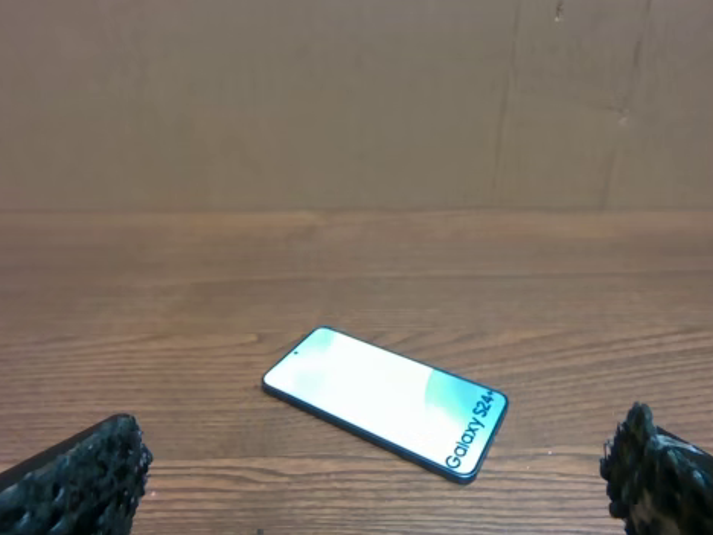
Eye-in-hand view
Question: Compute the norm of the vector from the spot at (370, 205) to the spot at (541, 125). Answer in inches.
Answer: About 8.9 in.

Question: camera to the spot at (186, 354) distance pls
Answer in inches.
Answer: About 15.2 in.

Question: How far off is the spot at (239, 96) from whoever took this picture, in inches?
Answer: About 22.3 in.

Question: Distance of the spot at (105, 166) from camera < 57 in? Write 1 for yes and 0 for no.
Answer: 1

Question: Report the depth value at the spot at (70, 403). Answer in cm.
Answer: About 34.4 cm.

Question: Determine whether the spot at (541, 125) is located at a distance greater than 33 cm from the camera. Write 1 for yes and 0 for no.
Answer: 1

